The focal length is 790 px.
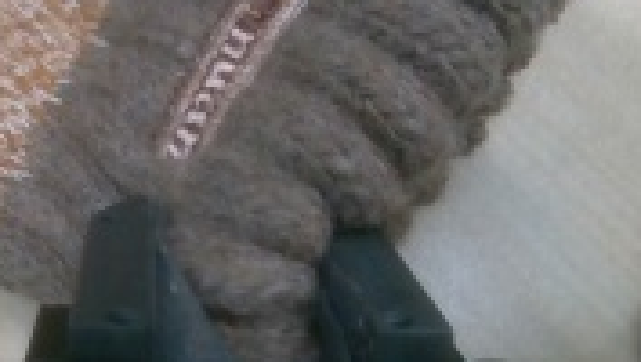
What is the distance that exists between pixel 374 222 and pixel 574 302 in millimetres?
55

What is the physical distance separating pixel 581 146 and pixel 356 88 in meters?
0.064

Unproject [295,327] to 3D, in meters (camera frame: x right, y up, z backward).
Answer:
(-0.003, -0.016, -0.084)

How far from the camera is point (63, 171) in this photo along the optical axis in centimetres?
9.4

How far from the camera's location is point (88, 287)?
0.240ft

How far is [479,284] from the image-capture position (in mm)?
132

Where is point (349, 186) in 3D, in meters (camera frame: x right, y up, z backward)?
(0.003, -0.001, -0.089)

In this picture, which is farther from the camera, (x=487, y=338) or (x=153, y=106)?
(x=487, y=338)

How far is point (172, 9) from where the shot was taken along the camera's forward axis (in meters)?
0.100

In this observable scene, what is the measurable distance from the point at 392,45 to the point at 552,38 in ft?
0.209

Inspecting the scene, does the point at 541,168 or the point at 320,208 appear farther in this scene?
the point at 541,168

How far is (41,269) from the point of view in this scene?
9.2 cm

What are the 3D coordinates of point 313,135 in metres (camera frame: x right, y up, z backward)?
(-0.001, 0.005, -0.089)

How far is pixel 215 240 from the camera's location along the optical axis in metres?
0.087

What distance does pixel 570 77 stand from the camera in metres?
0.145

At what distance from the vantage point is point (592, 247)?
0.136 metres

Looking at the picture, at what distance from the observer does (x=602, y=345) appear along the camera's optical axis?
0.131 meters

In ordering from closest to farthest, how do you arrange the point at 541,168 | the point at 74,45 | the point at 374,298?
1. the point at 374,298
2. the point at 74,45
3. the point at 541,168

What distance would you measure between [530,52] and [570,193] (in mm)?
47

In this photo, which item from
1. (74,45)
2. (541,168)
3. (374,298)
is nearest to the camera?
(374,298)

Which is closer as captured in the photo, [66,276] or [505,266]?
[66,276]

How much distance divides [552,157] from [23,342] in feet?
0.302

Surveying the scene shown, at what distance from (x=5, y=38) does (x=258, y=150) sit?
0.056 meters
